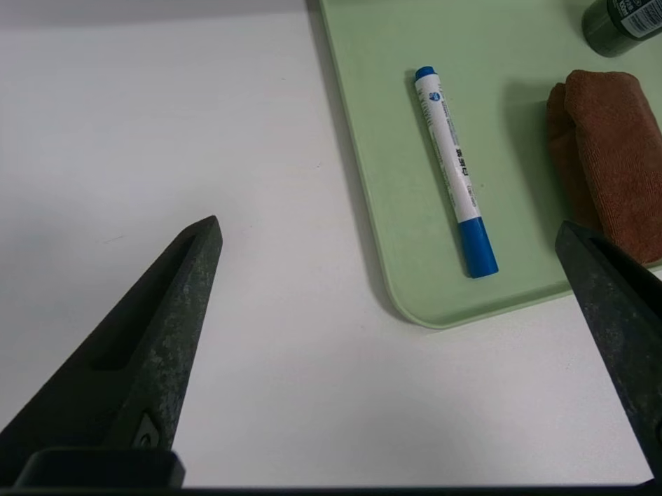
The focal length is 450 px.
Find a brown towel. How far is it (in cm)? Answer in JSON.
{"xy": [613, 162], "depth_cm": 28.0}
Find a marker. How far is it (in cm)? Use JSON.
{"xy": [476, 242], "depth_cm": 29.0}
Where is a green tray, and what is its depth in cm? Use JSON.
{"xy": [497, 39], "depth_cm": 33.5}
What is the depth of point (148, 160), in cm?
26.3
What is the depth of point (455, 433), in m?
0.28
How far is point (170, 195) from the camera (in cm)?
26.3
